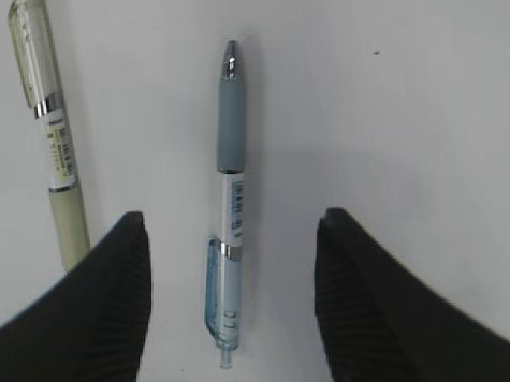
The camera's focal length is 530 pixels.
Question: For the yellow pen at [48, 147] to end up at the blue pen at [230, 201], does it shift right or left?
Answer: right

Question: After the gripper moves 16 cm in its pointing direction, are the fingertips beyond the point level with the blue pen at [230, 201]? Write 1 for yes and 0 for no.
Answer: 1

